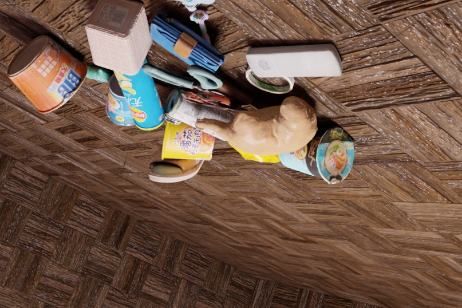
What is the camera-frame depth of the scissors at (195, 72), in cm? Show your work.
Opposite edges: (141, 69), (222, 82)
Physical span across the line of sight ≈ 14.6 cm
Apparent span = √((222 - 141)² + (82 - 69)²) = 82 px
Focal length ≈ 530 px
Depth = focal length · physical span / apparent span = 530 · 14.6 / 82 = 94.4 cm
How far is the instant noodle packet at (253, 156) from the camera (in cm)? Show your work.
Opposite edges: (230, 146), (279, 157)
Physical span across the line of sight ≈ 11.4 cm
Apparent span = √((279 - 230)² + (157 - 146)²) = 50 px
Depth = focal length · physical span / apparent span = 530 · 11.4 / 50 = 120.8 cm
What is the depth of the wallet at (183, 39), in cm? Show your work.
Opposite edges: (151, 21), (219, 67)
Physical span across the line of sight ≈ 13.8 cm
Apparent span = √((219 - 151)² + (67 - 21)²) = 82 px
Depth = focal length · physical span / apparent span = 530 · 13.8 / 82 = 89.2 cm
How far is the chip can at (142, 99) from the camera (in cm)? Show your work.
Opposite edges: (114, 71), (159, 127)
Physical span across the line of sight ≈ 14.2 cm
Apparent span = √((159 - 114)² + (127 - 71)²) = 72 px
Depth = focal length · physical span / apparent span = 530 · 14.2 / 72 = 104.5 cm
